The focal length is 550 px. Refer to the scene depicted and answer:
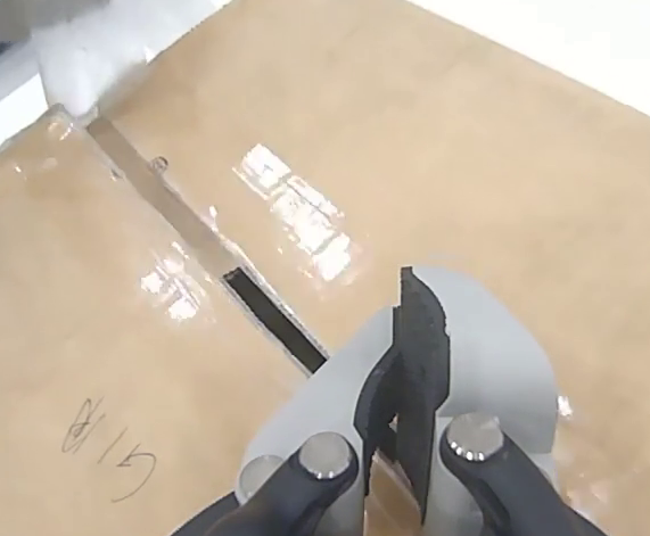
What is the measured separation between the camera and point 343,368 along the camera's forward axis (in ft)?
0.346

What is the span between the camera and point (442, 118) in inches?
7.15

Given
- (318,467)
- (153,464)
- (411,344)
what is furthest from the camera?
(153,464)

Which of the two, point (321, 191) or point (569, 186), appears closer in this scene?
point (569, 186)

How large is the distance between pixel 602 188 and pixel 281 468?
12.0cm

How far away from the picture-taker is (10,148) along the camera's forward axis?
25.0cm

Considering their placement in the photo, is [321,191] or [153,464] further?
[321,191]

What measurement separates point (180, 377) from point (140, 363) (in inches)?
0.63

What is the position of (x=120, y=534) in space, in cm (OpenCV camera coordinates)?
(-5.6, 7.2, 14.8)

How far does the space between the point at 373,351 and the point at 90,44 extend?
19.1 centimetres

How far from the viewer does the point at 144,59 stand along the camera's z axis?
24.7 centimetres

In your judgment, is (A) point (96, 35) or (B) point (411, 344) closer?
(B) point (411, 344)

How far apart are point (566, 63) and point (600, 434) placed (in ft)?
1.142

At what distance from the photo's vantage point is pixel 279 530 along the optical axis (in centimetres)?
7.3

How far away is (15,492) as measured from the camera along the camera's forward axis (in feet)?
0.552

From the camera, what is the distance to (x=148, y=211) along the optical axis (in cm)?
20.6

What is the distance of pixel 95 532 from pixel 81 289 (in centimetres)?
8.1

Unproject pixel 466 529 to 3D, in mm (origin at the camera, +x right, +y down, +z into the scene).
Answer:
(21, 41, 80)

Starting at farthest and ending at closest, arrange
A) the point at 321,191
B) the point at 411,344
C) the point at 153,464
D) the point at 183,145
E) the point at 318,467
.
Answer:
the point at 183,145 → the point at 321,191 → the point at 153,464 → the point at 411,344 → the point at 318,467

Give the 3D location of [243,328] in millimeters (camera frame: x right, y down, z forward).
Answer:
(-25, 19, 166)

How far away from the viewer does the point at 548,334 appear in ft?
0.434

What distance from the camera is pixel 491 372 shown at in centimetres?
9.0

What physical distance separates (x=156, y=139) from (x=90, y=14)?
5.5 centimetres
